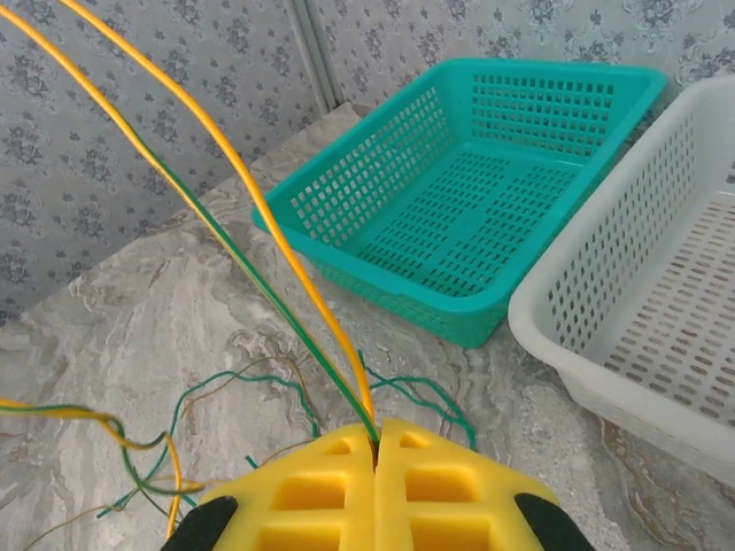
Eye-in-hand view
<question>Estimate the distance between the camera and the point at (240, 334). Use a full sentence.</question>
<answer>Measured from the camera, the point at (240, 334) is 18.3 inches away.</answer>
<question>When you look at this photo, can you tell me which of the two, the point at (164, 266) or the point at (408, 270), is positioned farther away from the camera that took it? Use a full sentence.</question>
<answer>Looking at the point at (164, 266) and the point at (408, 270), the one further back is the point at (164, 266).</answer>
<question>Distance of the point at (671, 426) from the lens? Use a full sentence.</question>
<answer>The picture puts the point at (671, 426) at a depth of 8.2 inches.</answer>
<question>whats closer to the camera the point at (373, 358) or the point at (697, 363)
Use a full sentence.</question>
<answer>Comparing how far the point at (373, 358) and the point at (697, 363) are from the camera, the nearer is the point at (697, 363).</answer>
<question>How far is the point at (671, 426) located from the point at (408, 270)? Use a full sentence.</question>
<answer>Measured point to point, the point at (671, 426) and the point at (408, 270) are 11.2 inches apart.</answer>
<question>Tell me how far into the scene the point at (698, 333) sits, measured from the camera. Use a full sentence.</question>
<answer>The distance between the lens and the point at (698, 333) is 13.2 inches.</answer>
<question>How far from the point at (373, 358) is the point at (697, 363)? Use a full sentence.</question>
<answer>Going straight from the point at (697, 363) to the point at (373, 358) covers 9.7 inches.</answer>
